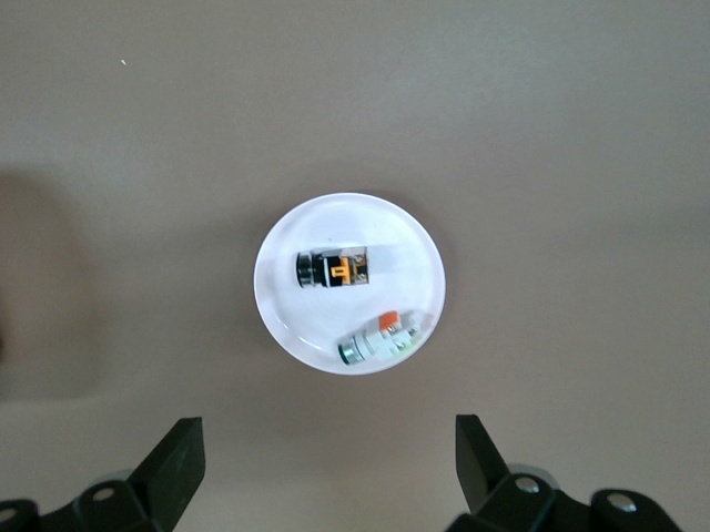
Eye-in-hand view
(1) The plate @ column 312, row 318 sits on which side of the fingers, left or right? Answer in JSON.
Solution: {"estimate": "left"}
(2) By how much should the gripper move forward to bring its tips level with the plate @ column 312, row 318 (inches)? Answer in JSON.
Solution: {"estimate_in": 10.8}
